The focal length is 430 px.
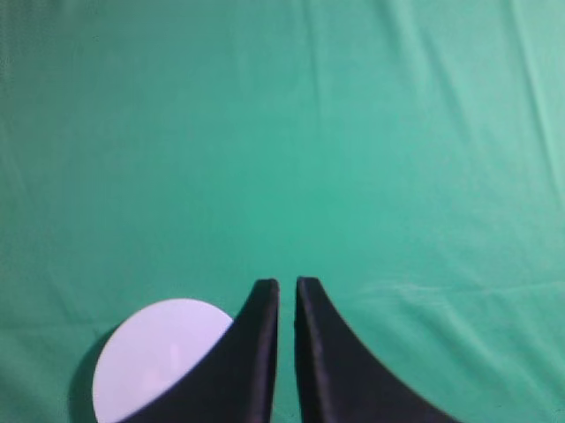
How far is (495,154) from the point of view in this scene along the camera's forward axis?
415 mm

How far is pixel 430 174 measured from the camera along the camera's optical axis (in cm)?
40.3

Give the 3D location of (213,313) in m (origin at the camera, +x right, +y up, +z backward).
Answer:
(-0.055, -0.092, -0.344)

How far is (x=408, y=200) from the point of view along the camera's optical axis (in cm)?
39.4

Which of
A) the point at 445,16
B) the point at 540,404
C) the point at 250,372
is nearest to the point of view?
the point at 250,372

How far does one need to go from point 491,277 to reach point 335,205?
151 millimetres

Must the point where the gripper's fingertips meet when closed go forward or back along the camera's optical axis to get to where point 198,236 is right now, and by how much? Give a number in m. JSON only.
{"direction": "forward", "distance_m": 0.244}

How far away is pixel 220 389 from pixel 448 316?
348 mm

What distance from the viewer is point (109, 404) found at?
0.318 metres

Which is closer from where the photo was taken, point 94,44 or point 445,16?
point 94,44

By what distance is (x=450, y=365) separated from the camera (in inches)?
14.29

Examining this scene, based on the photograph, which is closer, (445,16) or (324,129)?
(324,129)

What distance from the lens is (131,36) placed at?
399 mm

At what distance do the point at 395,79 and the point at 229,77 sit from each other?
0.160 m

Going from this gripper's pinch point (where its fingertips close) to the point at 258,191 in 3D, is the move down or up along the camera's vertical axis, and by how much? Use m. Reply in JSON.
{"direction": "up", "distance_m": 0.036}

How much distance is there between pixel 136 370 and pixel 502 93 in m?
0.414

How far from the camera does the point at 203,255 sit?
1.187ft

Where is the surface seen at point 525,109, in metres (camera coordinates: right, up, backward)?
(0.239, 0.086, -0.430)

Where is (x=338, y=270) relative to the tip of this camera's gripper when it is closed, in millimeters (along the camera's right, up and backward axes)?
(46, -32, -251)

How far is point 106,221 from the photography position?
35.9cm

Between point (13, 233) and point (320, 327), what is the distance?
33.9 centimetres

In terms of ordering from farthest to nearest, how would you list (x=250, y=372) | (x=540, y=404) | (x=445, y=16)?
(x=445, y=16) > (x=540, y=404) > (x=250, y=372)

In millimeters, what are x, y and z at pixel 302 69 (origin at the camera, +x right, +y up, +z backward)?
(19, 122, -413)

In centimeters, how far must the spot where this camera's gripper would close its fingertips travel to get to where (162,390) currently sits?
25.4

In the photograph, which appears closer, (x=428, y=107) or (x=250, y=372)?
(x=250, y=372)

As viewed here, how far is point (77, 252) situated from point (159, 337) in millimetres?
96

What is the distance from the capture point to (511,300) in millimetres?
382
